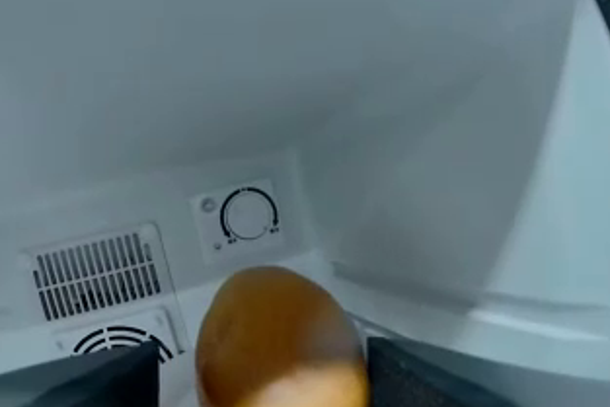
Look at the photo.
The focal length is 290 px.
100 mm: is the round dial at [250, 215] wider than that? No
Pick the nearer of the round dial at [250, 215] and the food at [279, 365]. The food
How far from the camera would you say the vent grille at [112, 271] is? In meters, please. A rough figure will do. 0.19 m
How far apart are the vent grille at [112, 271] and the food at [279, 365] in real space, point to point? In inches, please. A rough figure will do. 7 in
